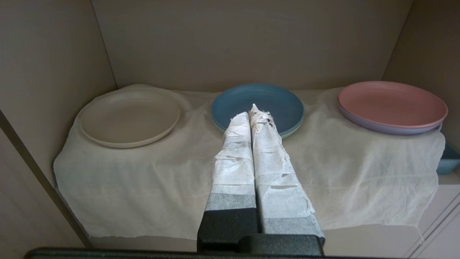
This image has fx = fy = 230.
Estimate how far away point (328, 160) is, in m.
0.43
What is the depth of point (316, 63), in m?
0.65
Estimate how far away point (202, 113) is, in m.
0.52
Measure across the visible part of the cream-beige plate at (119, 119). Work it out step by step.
Actual size ≈ 20.0 cm
Edge pixels: (80, 124), (179, 114)
Size in the image = √((179 − 80)² + (124 − 114)²) = 100 px
